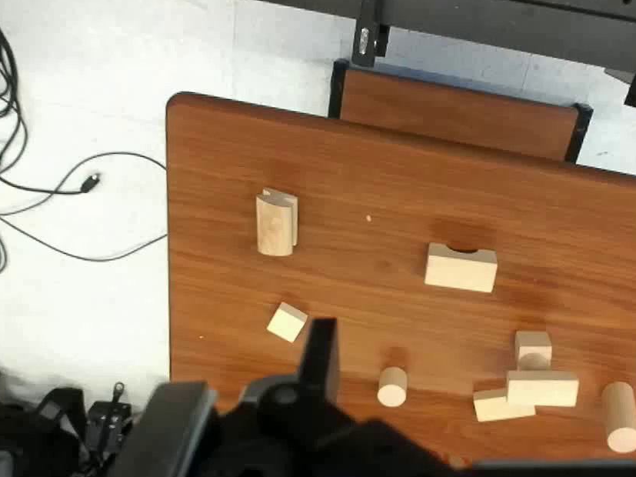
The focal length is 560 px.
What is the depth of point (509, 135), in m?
1.161
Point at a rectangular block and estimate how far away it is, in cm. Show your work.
Pixel: (537, 387)
Edge pixels: (507, 387), (577, 389)
Size in the image = √((577 - 507)² + (389 - 387)²) = 70 px
True size ≈ 6.2 cm
Distance from the camera = focal length × true size / size in the image = 560 × 6.2 / 70 = 49.6 cm
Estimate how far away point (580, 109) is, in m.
1.177
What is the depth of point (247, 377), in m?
0.629
